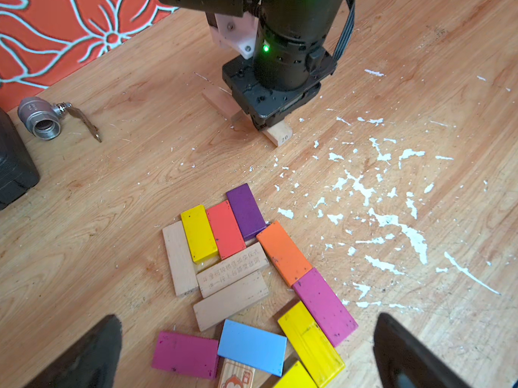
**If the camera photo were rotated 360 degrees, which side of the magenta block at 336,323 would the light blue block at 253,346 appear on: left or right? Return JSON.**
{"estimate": "left"}

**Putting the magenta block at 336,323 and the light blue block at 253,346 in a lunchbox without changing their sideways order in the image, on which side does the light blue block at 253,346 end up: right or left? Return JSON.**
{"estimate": "left"}

